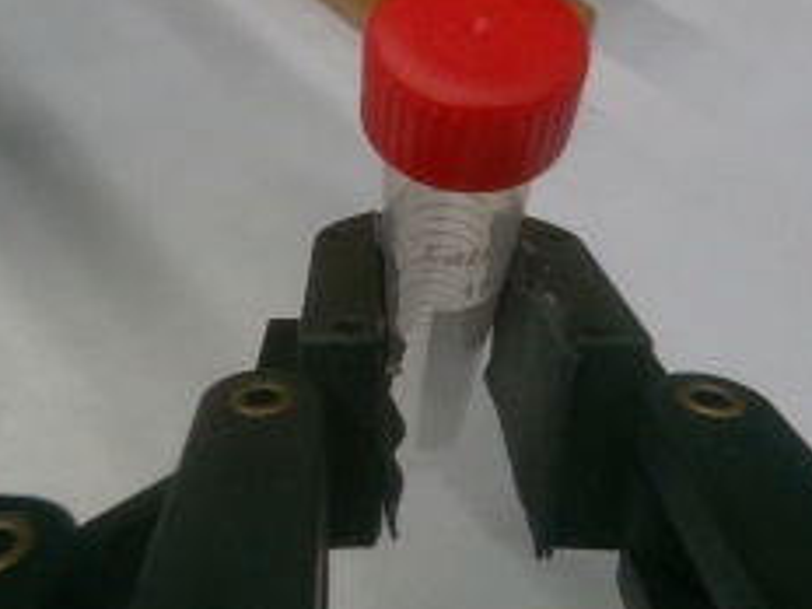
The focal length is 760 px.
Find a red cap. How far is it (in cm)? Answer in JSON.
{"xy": [477, 40], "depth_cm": 6.0}
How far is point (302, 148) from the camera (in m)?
0.273
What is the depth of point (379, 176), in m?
0.265
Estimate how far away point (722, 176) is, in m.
0.262
